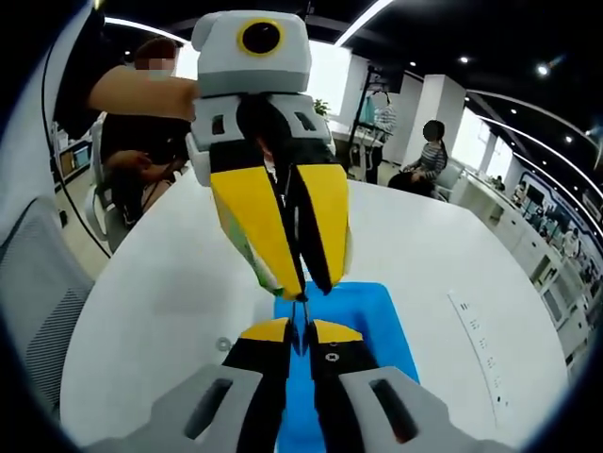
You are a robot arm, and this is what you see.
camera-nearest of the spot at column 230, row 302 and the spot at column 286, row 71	The spot at column 286, row 71.
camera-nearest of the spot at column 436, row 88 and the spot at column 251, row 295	The spot at column 251, row 295.
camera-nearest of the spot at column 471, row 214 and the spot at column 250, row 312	The spot at column 250, row 312.
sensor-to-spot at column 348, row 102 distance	3.503 m.
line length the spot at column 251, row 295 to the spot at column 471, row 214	0.984 m.
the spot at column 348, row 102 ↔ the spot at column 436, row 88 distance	1.958 m.
